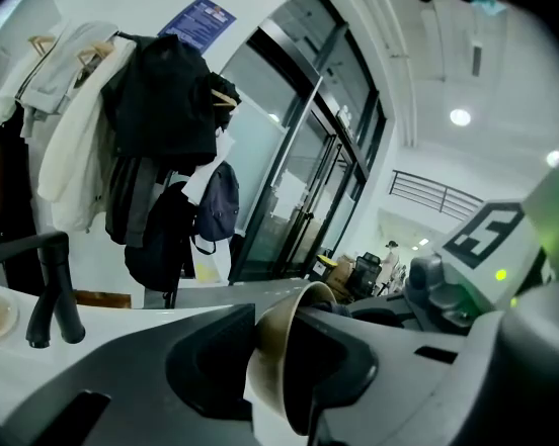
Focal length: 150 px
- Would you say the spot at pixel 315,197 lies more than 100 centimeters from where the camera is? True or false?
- true
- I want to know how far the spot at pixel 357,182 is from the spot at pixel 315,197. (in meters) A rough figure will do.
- roughly 1.84 meters
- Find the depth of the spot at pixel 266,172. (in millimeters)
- Around 1594 millimeters.
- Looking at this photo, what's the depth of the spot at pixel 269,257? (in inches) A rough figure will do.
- That's 82 inches.
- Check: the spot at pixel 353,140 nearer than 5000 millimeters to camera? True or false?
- true
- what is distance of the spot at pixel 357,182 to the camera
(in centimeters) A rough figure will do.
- Its depth is about 337 centimeters.
